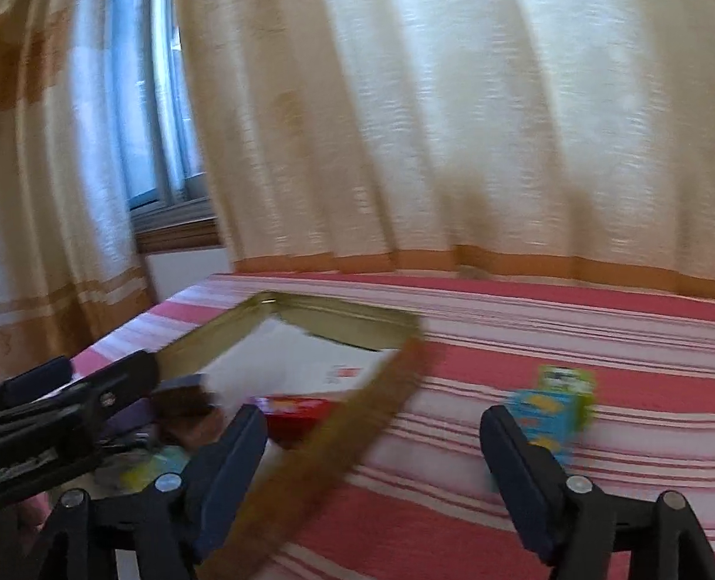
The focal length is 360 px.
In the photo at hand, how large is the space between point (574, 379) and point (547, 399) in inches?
1.19

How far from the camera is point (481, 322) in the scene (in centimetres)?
35.8

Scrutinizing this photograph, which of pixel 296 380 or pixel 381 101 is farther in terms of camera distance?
pixel 381 101

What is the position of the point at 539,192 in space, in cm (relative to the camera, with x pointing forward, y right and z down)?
(37.8, 21.3, -11.9)

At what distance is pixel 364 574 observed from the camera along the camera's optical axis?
0.138 metres

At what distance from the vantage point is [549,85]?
0.323m

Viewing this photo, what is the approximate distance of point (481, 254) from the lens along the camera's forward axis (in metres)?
0.460

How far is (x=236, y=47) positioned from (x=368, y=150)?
0.285 m

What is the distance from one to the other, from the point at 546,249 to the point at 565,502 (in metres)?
0.404

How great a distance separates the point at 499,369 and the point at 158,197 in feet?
3.181

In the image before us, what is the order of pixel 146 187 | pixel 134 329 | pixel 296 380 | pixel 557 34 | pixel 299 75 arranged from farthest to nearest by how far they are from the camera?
pixel 146 187 > pixel 134 329 > pixel 299 75 > pixel 557 34 > pixel 296 380

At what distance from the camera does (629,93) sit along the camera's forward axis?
0.270 meters

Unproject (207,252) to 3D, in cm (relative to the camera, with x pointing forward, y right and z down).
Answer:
(77.1, -34.2, -8.9)

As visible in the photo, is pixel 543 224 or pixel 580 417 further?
pixel 543 224

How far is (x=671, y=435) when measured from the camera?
16.2 centimetres

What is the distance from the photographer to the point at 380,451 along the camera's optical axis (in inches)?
8.66

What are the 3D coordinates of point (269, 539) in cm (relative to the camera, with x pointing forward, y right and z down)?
(14.9, -4.7, 12.7)

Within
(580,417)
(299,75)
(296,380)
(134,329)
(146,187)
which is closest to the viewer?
(580,417)

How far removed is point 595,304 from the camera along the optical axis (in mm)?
348

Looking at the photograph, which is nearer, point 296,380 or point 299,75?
point 296,380

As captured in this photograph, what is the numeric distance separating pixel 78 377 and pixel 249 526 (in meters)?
0.404

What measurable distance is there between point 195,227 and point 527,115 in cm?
70.0

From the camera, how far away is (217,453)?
0.271ft
